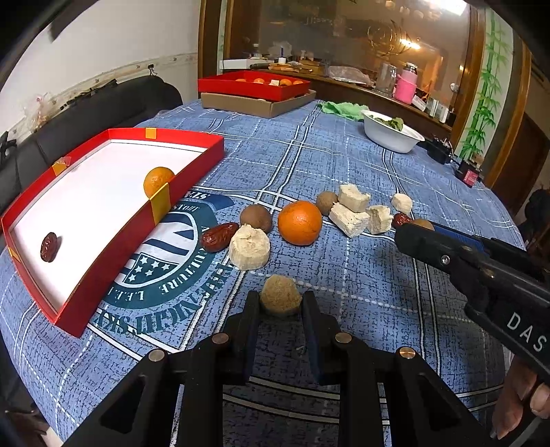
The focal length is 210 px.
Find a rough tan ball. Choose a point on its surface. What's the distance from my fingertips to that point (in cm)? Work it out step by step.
Where the fingertips would meet: at (276, 299), depth ~ 13.1 cm
Rough tan ball: at (280, 297), depth ~ 11.5 cm
Forward = object depth - fingertip depth = 11.5 - 13.1 = -1.6 cm
Right of the fingertips ~ 0.3 cm
Down from the fingertips ~ -0.5 cm
Distance = sqrt(forward**2 + right**2 + down**2) = sqrt((-1.6)**2 + 0.3**2 + (-0.5)**2) = 1.7 cm
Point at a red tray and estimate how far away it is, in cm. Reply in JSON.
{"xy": [113, 237], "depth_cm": 11.6}
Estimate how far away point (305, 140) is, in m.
0.309
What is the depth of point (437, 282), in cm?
15.1
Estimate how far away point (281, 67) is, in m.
0.731
